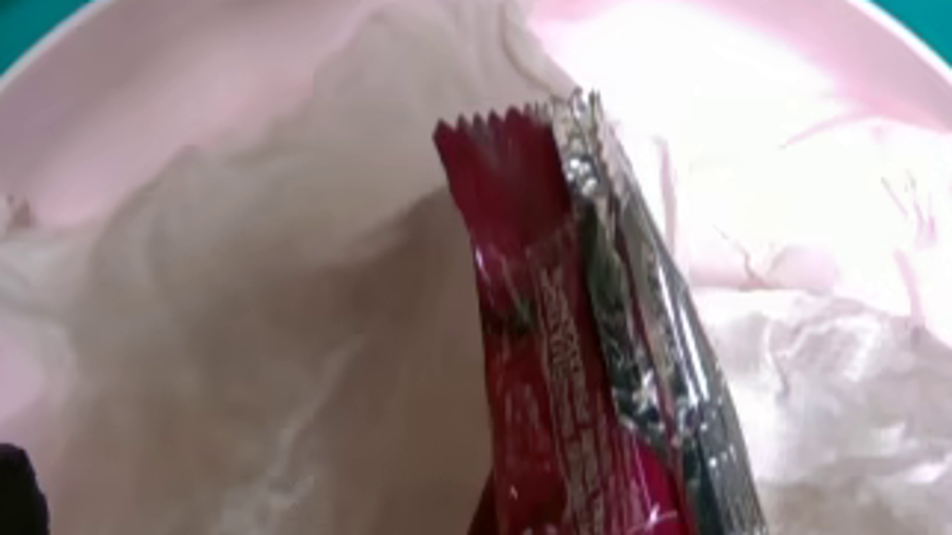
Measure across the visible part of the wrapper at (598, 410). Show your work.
Actual size ≈ 2.6 cm
Edge pixels: (491, 435), (722, 382)
Size in the image = √((722 - 491)² + (435 - 382)²) = 237 px
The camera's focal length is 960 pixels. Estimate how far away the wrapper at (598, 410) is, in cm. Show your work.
Distance = focal length · actual size / size in the image = 960 · 2.6 / 237 = 10.5 cm
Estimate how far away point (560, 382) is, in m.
0.098
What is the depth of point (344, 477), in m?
0.136
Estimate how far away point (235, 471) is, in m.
0.136
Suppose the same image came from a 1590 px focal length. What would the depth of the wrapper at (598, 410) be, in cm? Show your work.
Distance = focal length · actual size / size in the image = 1590 · 2.6 / 237 = 17.4 cm
